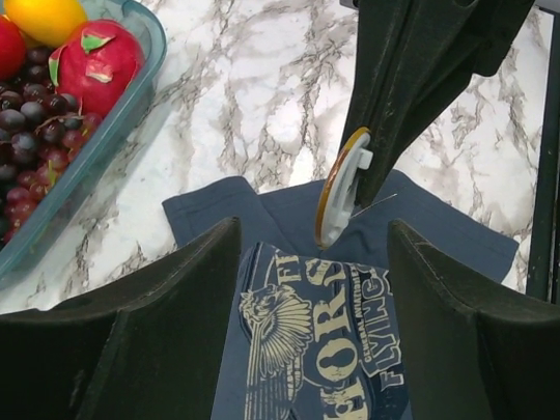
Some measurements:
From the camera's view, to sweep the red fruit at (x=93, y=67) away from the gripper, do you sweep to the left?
Yes
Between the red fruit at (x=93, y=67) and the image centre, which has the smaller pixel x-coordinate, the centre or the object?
The object
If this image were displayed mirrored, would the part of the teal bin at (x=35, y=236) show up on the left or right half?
Right
